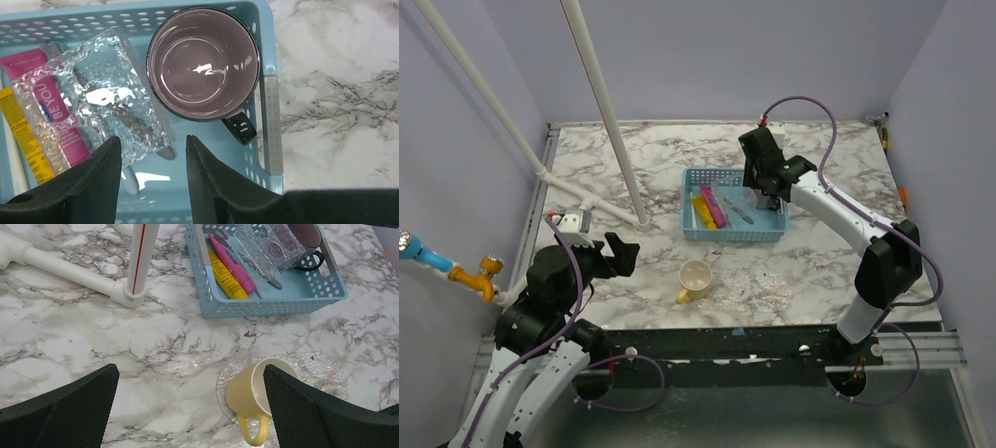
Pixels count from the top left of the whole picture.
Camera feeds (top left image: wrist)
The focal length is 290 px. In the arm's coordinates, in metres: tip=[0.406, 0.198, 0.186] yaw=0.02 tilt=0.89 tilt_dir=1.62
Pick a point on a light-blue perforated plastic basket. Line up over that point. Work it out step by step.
Light-blue perforated plastic basket: pixel (74, 10)
Where the gripper would land: (161, 133)
Offset right in the image ≈ -0.068 m
Offset up in the image ≈ 0.098 m
Image right, in the arm's axes = (cos(yaw), sin(yaw)) = (cos(0.02), sin(0.02)) = (1.000, 0.020)
Image up, in the arm's axes = (-sin(yaw), cos(yaw)) = (-0.020, 1.000)
Move = offset right × image right + offset up × image up = -0.068 × (1.000, 0.020) + 0.098 × (-0.020, 1.000) = (-0.070, 0.097) m
Target = tip + move = (0.406, 0.198) + (-0.070, 0.097) = (0.336, 0.295) m
Length of the move = √((-0.070)² + 0.097²) = 0.120 m
Lined up before moving (within 0.02 m)? 0.120 ≥ 0.02, so no
